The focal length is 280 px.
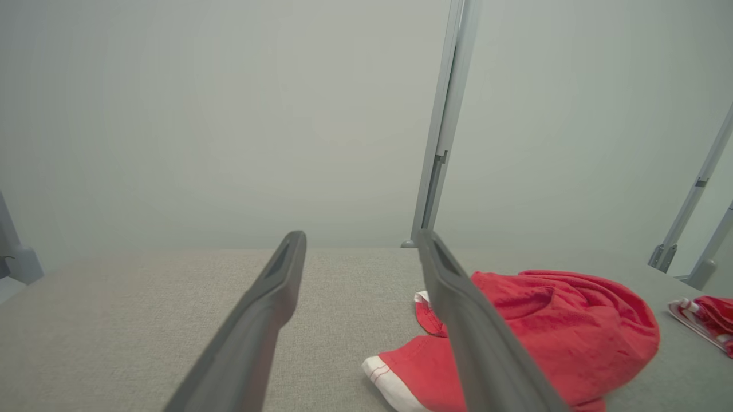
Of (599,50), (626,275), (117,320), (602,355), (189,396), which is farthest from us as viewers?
(599,50)

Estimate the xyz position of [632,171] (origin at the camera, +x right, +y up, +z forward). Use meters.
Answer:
(0.847, 0.147, 0.860)

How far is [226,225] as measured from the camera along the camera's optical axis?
695 millimetres

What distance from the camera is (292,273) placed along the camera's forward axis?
85mm

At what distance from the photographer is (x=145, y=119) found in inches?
22.52

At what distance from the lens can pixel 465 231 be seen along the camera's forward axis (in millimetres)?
851

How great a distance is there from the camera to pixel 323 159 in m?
0.679

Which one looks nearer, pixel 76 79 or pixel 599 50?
pixel 76 79

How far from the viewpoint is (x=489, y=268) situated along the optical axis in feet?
1.465

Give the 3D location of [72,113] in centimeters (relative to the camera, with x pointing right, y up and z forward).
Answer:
(-59.6, 21.3, 53.9)

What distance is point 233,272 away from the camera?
0.376 m

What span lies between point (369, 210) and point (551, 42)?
615mm

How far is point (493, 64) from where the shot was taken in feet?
2.206

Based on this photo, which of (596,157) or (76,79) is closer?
(76,79)

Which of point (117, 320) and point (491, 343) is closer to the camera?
point (491, 343)

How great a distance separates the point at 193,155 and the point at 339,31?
41.6 centimetres

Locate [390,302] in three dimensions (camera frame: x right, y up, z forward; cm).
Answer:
(3.0, -10.2, 33.7)

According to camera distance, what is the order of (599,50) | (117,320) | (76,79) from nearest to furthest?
(117,320) → (76,79) → (599,50)

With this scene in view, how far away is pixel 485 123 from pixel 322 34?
450 millimetres

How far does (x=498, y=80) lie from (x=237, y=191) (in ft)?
2.274

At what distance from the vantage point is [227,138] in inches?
24.40

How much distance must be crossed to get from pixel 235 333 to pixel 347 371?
0.212m

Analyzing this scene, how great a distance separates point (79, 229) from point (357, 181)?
2.180 ft
